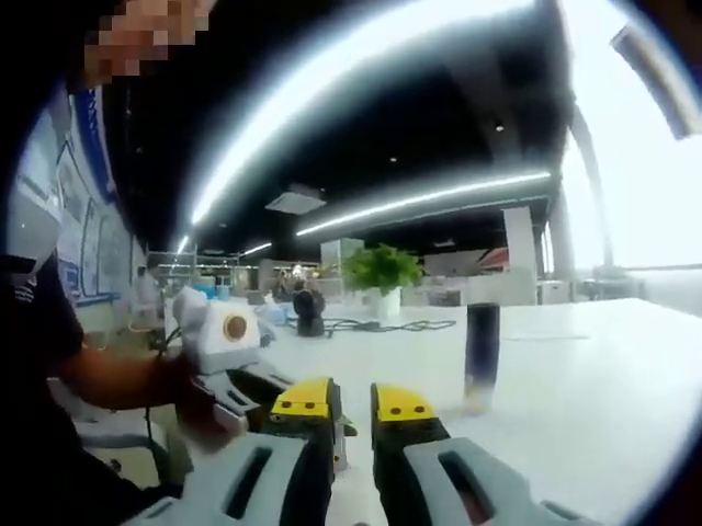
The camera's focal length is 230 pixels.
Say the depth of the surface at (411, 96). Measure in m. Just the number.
1.82

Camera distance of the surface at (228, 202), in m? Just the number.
3.71

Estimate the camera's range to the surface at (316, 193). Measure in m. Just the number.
3.85

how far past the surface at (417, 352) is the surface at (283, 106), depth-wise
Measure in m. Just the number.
1.39

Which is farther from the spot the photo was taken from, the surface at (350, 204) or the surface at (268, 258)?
surface at (268, 258)

